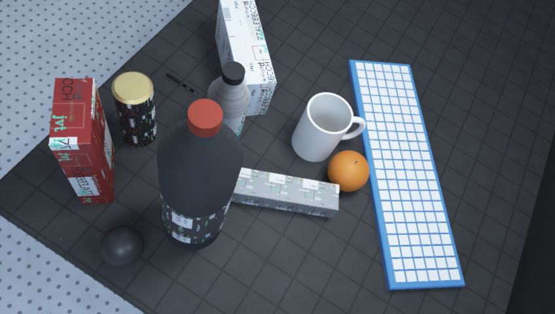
Which of pixel <344, 229> and pixel <116, 28> is at the greater distance from the camera? Answer in a sentence.
Of pixel <344, 229> and pixel <116, 28>, the more remote from the camera is pixel <116, 28>.
I'd like the distance from the camera to the box @ <246, 50>. (Unit: centimeters) Roughly is fine. Answer in a sentence.
The estimated depth of the box @ <246, 50> from the camera is 68 cm.
Quick one: depth of the can @ <135, 108>? (Unit: centimeters) Roughly is fine. Answer in a sentence.
The can @ <135, 108> lies at roughly 57 cm from the camera.
Tell me the distance between the camera and pixel <112, 188>. (Unit: centimeters) Roughly is fine. Answer in a sentence.
The distance from the camera to pixel <112, 188> is 62 cm.
Which of pixel <147, 159> or pixel <161, 17> is the shorter distance from the camera? Answer in a sentence.
Measured from the camera, the closer of pixel <147, 159> and pixel <161, 17> is pixel <147, 159>.
Pixel <325, 89> is how far from the camera? (Unit: centimeters) Roughly is fine. Answer in a sentence.
In camera coordinates, pixel <325, 89> has a depth of 80 cm.
